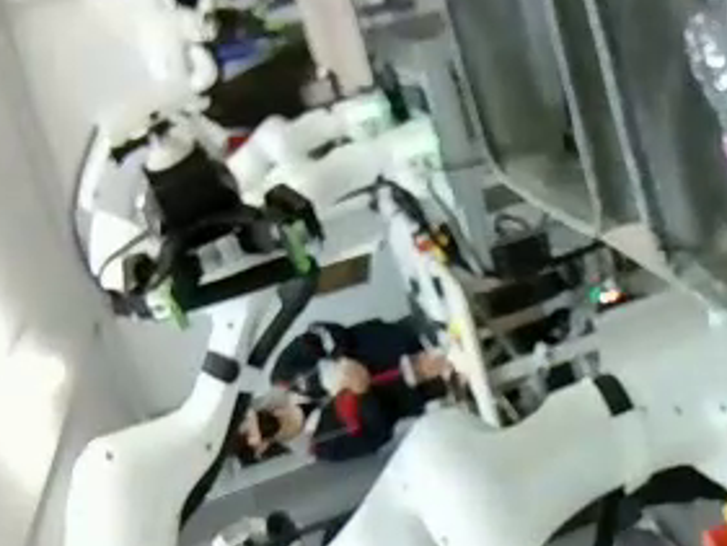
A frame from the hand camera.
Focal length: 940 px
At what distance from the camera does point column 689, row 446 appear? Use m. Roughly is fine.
The depth is 0.86 m.

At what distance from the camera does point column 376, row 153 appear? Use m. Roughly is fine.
The depth is 2.49 m.

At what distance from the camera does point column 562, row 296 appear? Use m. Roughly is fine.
The depth is 2.71 m.

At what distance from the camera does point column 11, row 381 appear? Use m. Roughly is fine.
The depth is 4.26 m.

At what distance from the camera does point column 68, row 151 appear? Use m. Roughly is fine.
The depth is 6.38 m.

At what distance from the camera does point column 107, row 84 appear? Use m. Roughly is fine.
The depth is 6.29 m.

